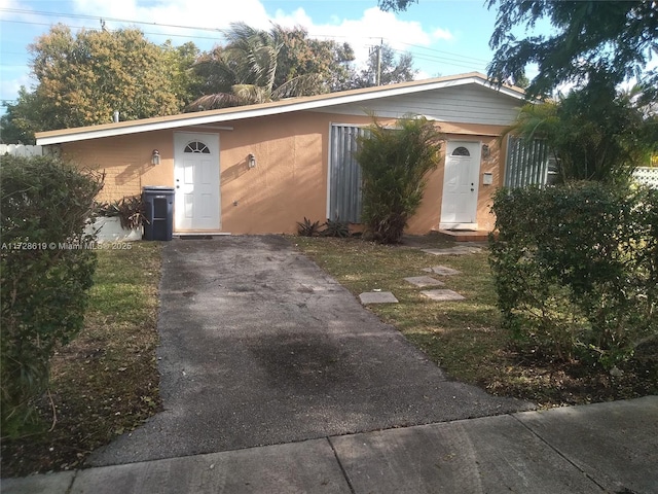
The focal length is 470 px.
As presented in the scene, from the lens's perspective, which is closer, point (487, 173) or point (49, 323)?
point (49, 323)

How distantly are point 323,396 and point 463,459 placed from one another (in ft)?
3.52

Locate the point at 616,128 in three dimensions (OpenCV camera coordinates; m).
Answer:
(3.75, -1.55, 6.12)

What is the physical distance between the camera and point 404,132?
30.9 feet

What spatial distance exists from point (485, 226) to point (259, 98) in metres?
11.5

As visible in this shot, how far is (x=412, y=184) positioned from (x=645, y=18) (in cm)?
625

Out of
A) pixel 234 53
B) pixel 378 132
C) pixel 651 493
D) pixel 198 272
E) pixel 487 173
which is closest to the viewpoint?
pixel 651 493

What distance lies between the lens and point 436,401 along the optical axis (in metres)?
3.35

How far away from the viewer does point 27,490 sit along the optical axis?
228 cm

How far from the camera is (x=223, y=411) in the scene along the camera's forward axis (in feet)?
10.3

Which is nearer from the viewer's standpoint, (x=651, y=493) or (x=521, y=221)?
(x=651, y=493)

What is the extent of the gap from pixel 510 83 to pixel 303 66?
2077 centimetres

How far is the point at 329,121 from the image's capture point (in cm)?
1088

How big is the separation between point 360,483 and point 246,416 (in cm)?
95

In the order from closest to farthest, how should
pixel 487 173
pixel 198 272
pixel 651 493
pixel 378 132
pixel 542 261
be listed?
pixel 651 493, pixel 542 261, pixel 198 272, pixel 378 132, pixel 487 173

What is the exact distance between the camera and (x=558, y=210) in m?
3.46

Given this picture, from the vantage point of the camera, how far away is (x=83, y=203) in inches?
108

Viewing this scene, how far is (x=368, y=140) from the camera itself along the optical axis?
9.66 metres

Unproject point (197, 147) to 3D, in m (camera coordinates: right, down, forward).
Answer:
(-2.86, -2.17, 10.24)

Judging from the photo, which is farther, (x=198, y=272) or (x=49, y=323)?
(x=198, y=272)

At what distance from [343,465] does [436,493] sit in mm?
507

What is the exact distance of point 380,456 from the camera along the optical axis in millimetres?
2676

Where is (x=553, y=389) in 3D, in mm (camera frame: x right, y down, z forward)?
(1709, 1083, 3568)
